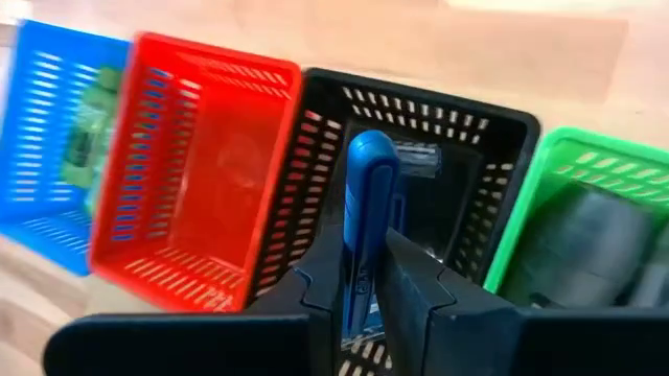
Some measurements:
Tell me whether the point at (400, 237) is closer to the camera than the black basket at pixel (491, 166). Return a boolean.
true
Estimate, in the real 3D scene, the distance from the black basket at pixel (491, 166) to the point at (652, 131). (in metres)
~0.081 m
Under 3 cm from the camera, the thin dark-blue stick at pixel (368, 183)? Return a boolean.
false
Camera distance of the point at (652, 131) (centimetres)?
~16.9 cm
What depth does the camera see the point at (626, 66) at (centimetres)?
~17.2 cm
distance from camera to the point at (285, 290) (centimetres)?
~6.5 cm
